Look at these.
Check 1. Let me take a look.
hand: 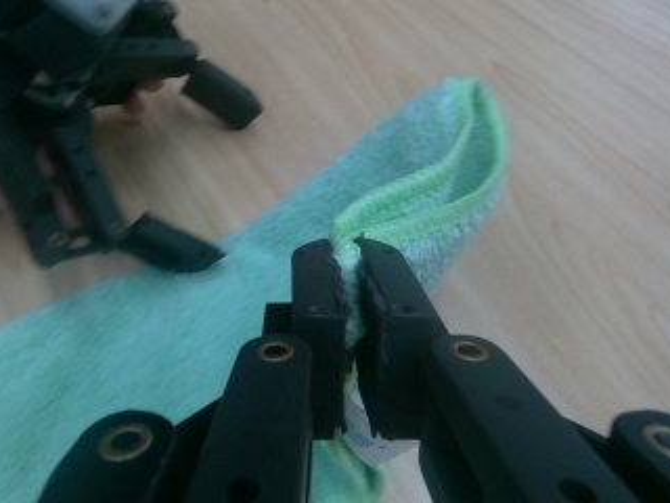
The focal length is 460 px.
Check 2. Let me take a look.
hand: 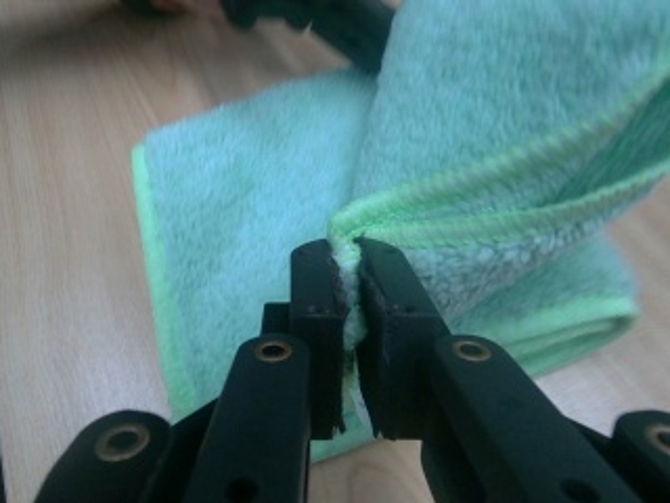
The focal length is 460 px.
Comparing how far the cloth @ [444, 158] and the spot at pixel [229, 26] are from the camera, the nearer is the cloth @ [444, 158].
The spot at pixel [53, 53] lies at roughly 222 mm from the camera.
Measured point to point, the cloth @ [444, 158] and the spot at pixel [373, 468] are 84 mm apart.
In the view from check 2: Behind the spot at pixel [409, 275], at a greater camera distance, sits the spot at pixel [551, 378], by 27 mm.
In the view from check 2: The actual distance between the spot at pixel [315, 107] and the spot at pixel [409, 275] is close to 107 mm.
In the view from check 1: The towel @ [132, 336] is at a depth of 196 mm.
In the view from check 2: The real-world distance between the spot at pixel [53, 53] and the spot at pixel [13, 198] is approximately 89 mm.
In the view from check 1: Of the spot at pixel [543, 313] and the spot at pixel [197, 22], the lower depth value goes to the spot at pixel [543, 313].
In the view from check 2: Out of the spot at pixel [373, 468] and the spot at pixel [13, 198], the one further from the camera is the spot at pixel [13, 198].
